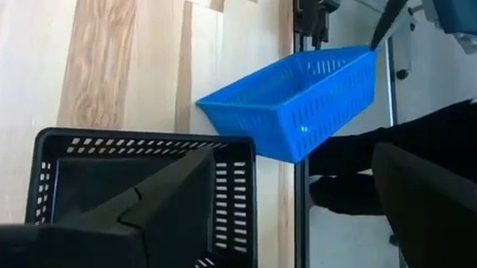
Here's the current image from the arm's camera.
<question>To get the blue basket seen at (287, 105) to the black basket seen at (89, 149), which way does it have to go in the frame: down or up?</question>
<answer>down</answer>
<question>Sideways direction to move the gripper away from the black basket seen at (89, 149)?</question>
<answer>right</answer>
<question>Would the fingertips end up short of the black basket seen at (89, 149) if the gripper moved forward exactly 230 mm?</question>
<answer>no</answer>
